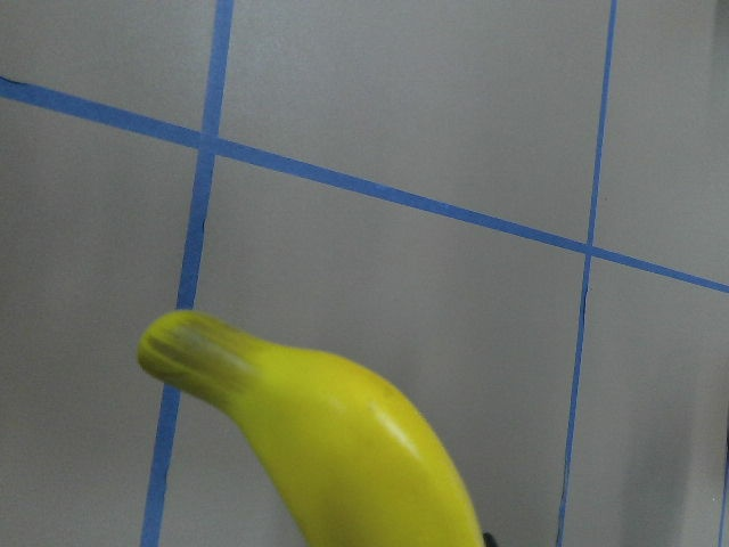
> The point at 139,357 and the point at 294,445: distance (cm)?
It comes to 4.5 cm.
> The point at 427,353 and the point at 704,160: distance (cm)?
It comes to 51.0 cm.
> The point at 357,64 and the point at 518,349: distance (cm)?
It comes to 27.8 cm.
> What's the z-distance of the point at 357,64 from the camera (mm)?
Somewhere near 363 mm.
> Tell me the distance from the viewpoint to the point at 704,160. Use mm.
Close to 672 mm.
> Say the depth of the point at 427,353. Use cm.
The depth is 41.0 cm.
